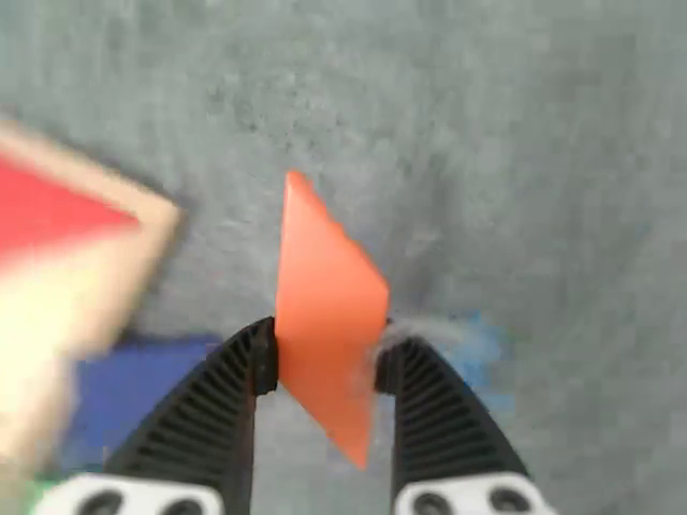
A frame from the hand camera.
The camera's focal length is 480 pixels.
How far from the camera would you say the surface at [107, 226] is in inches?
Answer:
6.8 in or so.
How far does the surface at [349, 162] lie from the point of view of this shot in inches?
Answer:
7.3 in.
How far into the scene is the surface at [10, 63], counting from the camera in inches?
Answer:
The camera is 7.3 in from the surface at [10, 63].
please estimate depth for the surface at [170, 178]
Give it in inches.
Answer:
Depth: 7.2 in.
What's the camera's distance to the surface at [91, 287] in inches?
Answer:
It's 6.9 in away.
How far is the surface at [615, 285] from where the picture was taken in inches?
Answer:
Looks like 7.4 in.
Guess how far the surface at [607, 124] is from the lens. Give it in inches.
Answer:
The surface at [607, 124] sits about 7.5 in away.
